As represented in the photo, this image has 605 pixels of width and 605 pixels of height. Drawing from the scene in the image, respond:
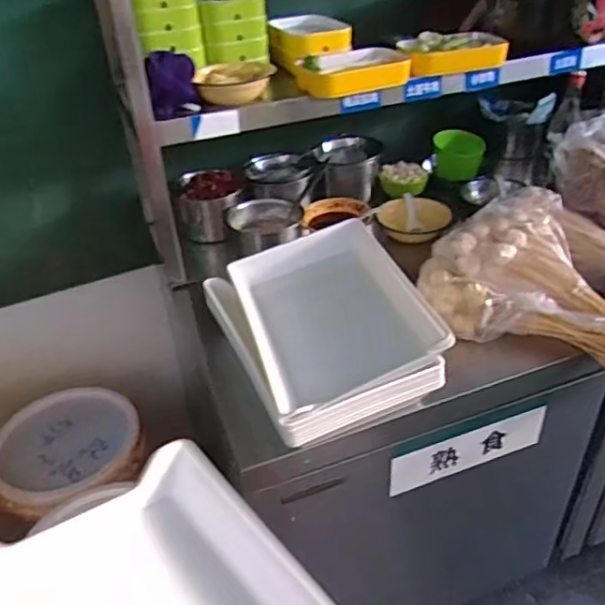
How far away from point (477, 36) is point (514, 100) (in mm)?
413

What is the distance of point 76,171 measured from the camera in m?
1.423

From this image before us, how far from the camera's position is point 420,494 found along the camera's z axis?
1447 millimetres

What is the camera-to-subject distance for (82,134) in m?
1.378

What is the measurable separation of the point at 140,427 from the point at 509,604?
1.021 meters

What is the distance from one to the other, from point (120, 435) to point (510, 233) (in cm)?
99.2

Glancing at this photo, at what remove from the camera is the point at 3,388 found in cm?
164.9

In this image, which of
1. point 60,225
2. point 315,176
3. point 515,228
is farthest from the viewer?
point 60,225

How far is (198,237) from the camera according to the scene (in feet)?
4.337

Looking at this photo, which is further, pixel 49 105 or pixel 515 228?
pixel 49 105

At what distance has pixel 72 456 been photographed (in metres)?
1.368

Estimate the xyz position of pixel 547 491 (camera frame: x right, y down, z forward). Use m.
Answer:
(0.556, 0.428, 1.346)

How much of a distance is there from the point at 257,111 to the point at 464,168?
617mm

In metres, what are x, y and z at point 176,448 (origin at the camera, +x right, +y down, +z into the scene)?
(-0.127, 0.147, 0.599)

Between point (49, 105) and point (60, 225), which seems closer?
point (49, 105)

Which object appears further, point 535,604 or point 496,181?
point 535,604

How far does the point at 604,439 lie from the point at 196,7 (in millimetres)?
1128

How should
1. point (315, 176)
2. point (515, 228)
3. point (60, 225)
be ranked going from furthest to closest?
point (60, 225) → point (315, 176) → point (515, 228)

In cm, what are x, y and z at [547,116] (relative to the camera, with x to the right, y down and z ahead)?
(61.5, -46.7, 148.9)

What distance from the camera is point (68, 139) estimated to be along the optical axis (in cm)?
137.9

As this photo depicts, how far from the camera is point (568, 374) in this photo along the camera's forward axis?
1.018m

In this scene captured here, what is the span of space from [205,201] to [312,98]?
13.39 inches

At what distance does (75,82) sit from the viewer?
4.293ft
